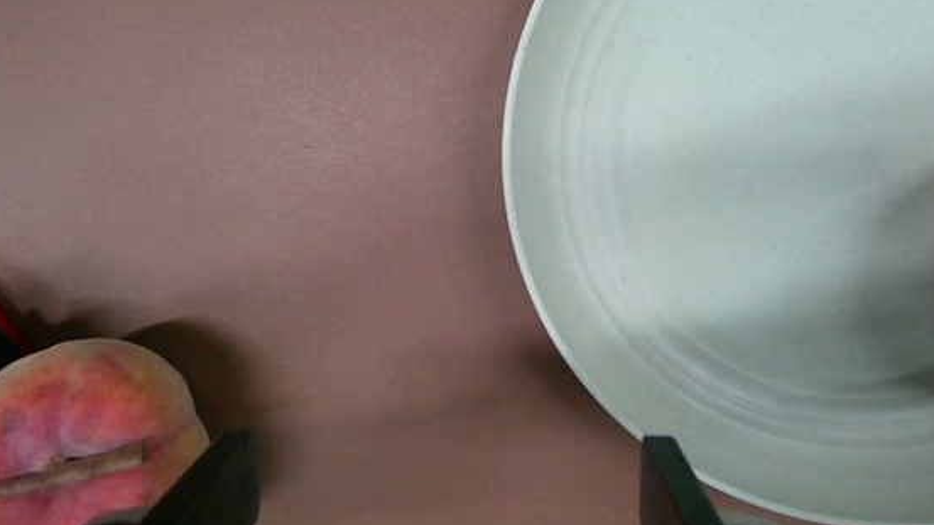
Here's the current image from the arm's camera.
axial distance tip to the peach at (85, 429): 4 cm
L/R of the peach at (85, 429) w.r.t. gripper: left
